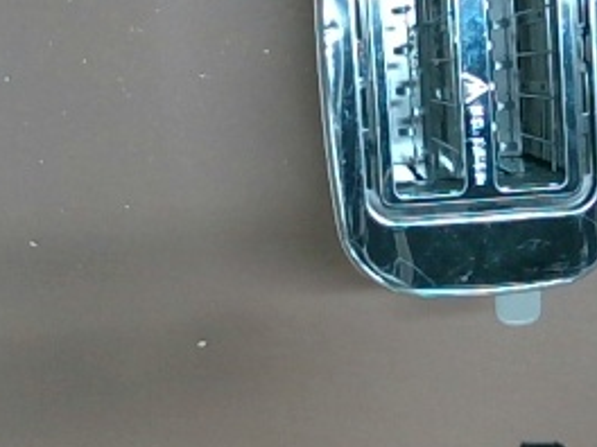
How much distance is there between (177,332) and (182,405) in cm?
5.5

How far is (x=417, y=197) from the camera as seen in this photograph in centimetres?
44.8

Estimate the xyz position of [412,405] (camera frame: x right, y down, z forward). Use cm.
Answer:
(8.4, 13.2, 65.4)

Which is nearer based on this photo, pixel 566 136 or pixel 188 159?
pixel 566 136

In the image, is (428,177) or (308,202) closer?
(428,177)

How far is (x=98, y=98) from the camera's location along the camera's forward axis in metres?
0.626

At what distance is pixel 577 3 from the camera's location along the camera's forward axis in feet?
1.417

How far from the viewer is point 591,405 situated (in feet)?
2.127

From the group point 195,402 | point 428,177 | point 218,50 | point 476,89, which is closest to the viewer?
point 476,89

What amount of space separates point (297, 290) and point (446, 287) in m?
0.205

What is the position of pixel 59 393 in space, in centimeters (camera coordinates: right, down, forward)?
(-17.6, 12.5, 66.4)

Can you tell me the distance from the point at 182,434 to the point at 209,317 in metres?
0.091

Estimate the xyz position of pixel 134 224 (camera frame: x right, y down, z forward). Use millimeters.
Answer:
(-118, 0, 640)

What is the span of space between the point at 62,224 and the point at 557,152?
361 millimetres

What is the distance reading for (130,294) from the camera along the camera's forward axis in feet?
2.129

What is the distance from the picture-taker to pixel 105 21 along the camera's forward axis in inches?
24.29

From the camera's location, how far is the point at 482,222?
1.465ft

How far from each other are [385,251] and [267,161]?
19.8 centimetres

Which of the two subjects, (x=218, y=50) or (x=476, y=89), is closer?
(x=476, y=89)

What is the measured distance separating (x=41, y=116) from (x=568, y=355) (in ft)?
1.375

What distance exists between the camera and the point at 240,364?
65.4cm

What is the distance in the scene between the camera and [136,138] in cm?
63.0

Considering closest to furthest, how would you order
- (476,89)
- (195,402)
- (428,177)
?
(476,89) < (428,177) < (195,402)
